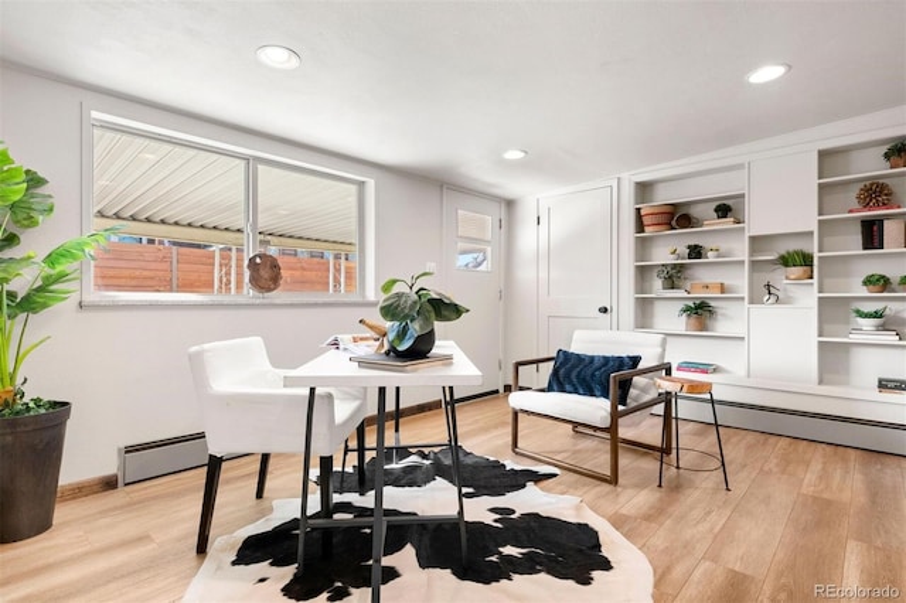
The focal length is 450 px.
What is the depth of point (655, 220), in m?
4.051
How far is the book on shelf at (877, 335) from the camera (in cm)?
303.6
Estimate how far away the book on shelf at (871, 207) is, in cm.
308.4
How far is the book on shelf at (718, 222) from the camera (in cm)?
375.3
